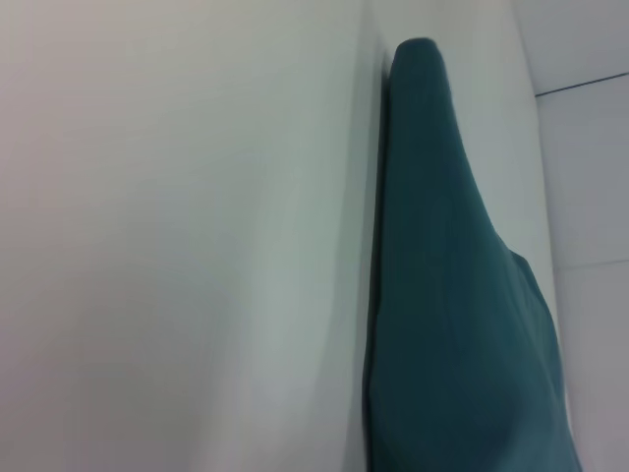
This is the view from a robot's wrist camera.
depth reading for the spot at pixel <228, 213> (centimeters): 15.2
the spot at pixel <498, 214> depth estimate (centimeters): 55.4
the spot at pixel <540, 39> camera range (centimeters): 105.9
